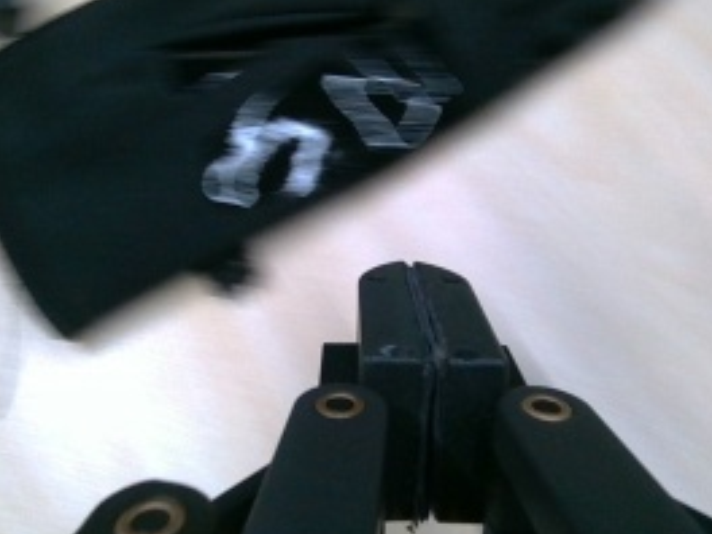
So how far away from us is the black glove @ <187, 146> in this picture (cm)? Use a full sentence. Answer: The black glove @ <187, 146> is at a depth of 14.2 cm.
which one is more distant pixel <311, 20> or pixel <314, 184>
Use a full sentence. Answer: Measured from the camera, the farther of pixel <311, 20> and pixel <314, 184> is pixel <311, 20>.
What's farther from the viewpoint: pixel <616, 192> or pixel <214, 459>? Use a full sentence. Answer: Of pixel <616, 192> and pixel <214, 459>, the one with the larger depth is pixel <616, 192>.
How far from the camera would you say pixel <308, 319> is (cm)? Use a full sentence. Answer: The camera is separated from pixel <308, 319> by 13.7 cm.
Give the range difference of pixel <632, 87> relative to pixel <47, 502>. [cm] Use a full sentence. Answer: The additional distance from the camera to pixel <632, 87>, beyond pixel <47, 502>, is 3.7 cm.
